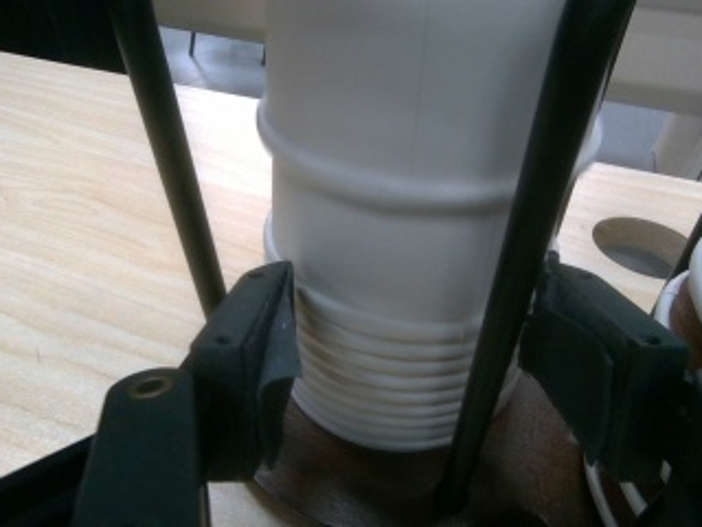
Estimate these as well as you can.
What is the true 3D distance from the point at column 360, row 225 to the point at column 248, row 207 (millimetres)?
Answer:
176 millimetres
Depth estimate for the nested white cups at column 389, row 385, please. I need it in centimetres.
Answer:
I'd say 9.4 centimetres.
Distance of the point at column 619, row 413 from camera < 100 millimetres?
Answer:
yes
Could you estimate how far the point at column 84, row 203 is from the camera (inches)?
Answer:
The point at column 84, row 203 sits about 9.7 inches away.
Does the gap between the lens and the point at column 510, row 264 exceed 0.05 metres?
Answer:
yes
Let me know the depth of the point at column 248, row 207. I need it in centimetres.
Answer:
Maybe 24.3 centimetres.
